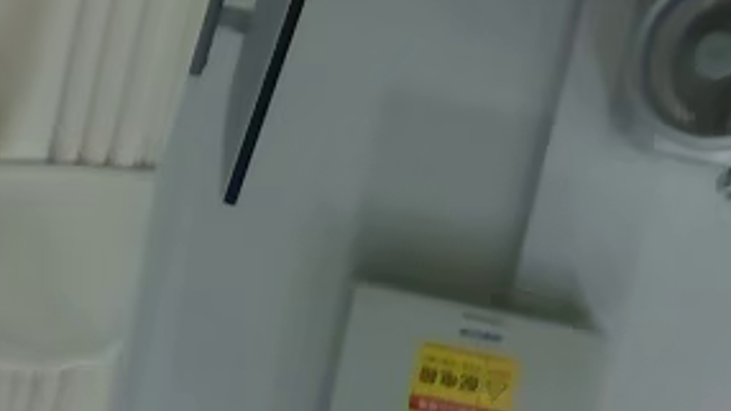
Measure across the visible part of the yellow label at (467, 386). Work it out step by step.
True size ≈ 18.2 cm
Edge pixels: (414, 375), (511, 395)
Size in pixels = √((511 - 414)² + (395 - 375)²) = 99 px
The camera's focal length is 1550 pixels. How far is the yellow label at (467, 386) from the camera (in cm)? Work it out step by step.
Distance from the camera = focal length × true size / size in pixels = 1550 × 18.2 / 99 = 284.9 cm
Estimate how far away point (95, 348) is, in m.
0.744
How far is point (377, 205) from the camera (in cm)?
288.8
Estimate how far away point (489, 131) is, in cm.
286.2
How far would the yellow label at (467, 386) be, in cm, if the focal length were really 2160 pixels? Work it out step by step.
Distance from the camera = focal length × true size / size in pixels = 2160 × 18.2 / 99 = 397.1 cm
